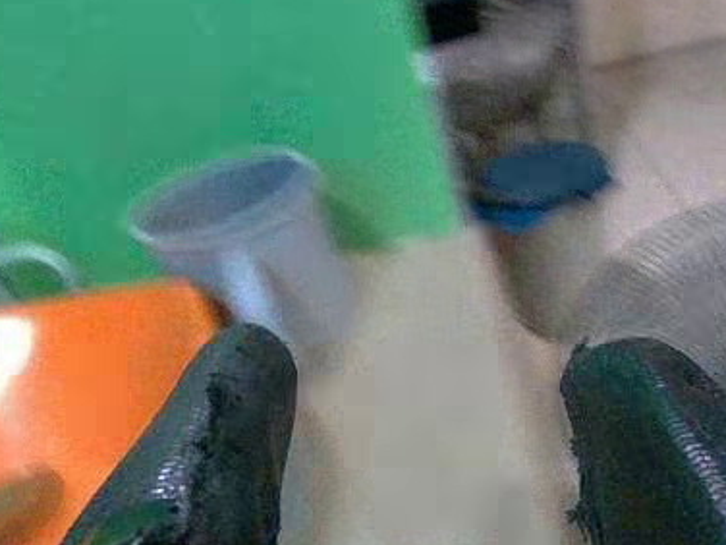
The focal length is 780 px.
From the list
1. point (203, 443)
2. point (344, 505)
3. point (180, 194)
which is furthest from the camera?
point (180, 194)

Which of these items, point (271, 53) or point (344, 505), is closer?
point (344, 505)

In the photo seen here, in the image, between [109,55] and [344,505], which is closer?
[344,505]

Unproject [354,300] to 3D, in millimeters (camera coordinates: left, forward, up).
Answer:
(4, 372, -14)

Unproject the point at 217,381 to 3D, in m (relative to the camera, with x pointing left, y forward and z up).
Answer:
(0.015, 0.078, -0.011)

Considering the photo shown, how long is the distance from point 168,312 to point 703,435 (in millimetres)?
245

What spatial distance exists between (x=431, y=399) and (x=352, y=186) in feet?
0.45

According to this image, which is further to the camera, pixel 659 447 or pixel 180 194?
pixel 180 194

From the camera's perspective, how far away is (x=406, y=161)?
38.7 cm

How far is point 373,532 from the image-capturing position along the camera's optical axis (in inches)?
9.79

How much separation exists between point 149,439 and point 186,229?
11.56 inches

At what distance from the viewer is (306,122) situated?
15.06 inches

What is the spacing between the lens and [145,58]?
37.6 cm

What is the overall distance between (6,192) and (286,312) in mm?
197

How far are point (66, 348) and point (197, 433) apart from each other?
258mm

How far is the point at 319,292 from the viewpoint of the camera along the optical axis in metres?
0.34

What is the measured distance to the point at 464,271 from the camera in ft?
1.21

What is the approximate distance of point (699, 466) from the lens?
0.07 metres

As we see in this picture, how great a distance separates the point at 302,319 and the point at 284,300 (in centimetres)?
1.6

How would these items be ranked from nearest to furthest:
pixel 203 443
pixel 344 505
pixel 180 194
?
pixel 203 443 < pixel 344 505 < pixel 180 194

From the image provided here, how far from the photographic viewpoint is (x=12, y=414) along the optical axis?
311mm

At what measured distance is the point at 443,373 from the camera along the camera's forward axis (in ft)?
1.02

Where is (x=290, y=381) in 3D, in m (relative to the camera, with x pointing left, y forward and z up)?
(0.009, 0.097, -0.014)
